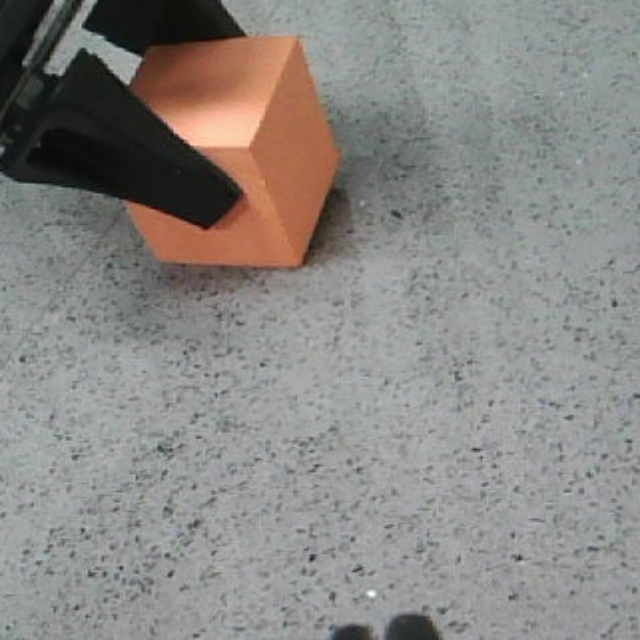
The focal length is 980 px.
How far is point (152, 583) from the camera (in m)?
0.291
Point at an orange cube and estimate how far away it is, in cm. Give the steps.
Position in the image: (236, 96)
Edges: (230, 263), (237, 38)
Apparent size = sqrt((237 - 230)^2 + (263 - 38)^2) = 225 px
Physical size ≈ 8.3 cm
Distance from the camera = focal length * physical size / apparent size = 980 * 8.3 / 225 = 36.2 cm
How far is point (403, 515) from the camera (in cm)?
29.1
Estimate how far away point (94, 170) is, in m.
0.330
